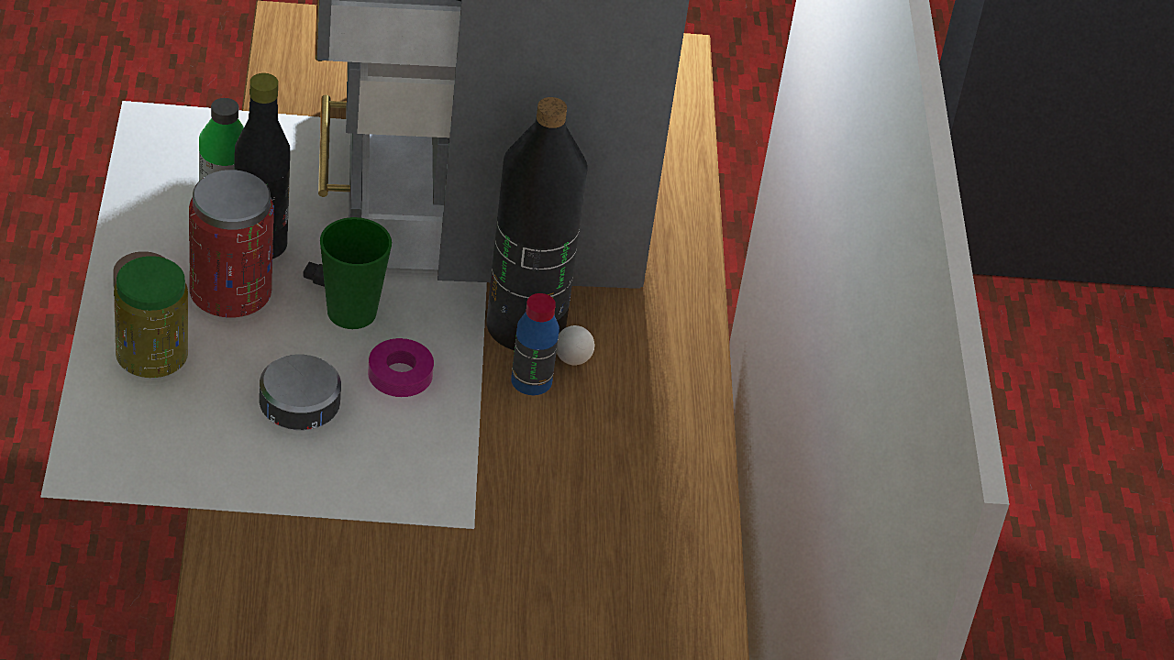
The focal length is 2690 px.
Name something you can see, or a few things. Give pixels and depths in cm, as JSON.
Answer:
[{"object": "ball", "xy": [575, 345], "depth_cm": 288.5}]

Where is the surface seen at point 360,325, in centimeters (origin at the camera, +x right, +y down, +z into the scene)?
(-24.5, -0.4, 291.8)

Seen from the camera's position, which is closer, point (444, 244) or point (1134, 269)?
point (444, 244)

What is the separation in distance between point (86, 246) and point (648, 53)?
144.2cm

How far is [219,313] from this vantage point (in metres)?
2.901

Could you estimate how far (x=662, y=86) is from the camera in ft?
9.214

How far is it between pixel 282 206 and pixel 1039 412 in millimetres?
1417

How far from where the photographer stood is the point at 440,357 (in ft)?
9.524

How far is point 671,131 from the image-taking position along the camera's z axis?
3214mm

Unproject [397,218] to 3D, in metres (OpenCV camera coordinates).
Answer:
(-0.207, -0.122, 2.938)

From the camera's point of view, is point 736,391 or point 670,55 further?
point 736,391

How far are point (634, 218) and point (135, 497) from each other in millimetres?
626

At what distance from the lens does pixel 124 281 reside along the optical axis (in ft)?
9.094

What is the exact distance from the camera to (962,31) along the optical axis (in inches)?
152.81

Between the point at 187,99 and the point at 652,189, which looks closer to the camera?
the point at 652,189

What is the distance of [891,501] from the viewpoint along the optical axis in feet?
8.206

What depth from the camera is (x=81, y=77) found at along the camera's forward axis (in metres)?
4.237

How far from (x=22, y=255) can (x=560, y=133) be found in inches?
56.56
